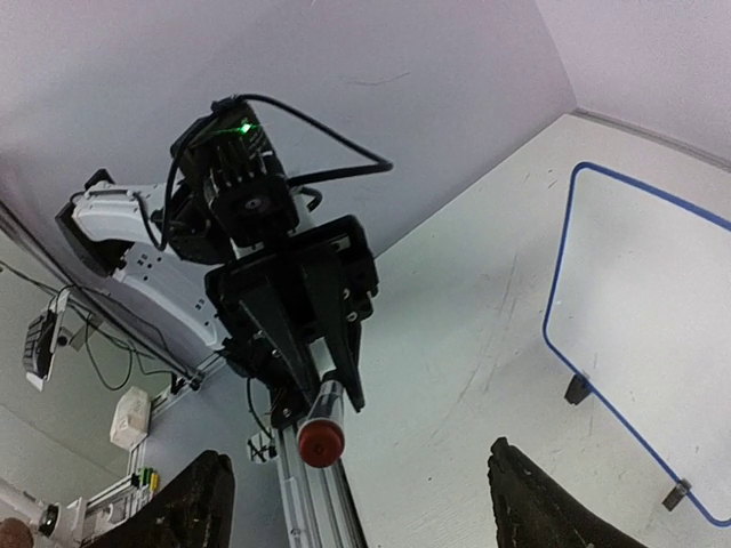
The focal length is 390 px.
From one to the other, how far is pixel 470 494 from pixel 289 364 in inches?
11.97

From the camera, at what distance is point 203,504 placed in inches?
2.91

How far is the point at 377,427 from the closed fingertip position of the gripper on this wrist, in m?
0.439

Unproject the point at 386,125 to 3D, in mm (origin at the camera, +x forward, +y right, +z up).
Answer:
(667, 53, 268)

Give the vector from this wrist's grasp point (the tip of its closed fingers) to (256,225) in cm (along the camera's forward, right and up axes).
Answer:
(10.3, -5.4, 7.7)

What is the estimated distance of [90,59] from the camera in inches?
18.66

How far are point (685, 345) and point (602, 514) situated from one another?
0.587 ft

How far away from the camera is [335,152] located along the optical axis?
0.672m

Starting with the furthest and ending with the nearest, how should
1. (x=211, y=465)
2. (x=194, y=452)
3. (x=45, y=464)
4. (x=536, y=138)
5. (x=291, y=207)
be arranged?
(x=45, y=464)
(x=536, y=138)
(x=194, y=452)
(x=291, y=207)
(x=211, y=465)

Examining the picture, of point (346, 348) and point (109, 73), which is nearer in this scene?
point (346, 348)

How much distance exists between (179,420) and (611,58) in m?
1.131

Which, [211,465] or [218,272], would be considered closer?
[211,465]

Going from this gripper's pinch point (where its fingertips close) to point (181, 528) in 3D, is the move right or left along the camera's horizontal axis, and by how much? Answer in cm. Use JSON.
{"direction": "left", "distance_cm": 3.7}

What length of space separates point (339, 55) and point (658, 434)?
0.672m

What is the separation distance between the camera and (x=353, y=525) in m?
0.415

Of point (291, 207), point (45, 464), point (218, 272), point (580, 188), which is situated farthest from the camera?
point (45, 464)

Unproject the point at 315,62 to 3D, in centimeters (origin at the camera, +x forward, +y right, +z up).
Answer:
(58.4, -6.8, 35.2)

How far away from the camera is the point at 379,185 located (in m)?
0.723

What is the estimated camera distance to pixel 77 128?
523mm

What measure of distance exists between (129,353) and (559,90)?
3.661 feet

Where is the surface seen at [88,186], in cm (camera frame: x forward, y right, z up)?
(41.6, -34.4, 11.4)

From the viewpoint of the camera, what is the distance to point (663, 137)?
1.701ft

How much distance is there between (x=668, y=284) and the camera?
237mm

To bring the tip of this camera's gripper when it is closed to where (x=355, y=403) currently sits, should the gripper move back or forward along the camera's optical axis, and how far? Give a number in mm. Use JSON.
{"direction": "forward", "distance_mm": 93}

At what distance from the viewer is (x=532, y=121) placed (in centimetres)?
72.6

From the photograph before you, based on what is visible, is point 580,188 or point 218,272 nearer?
point 218,272

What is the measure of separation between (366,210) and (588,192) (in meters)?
0.474
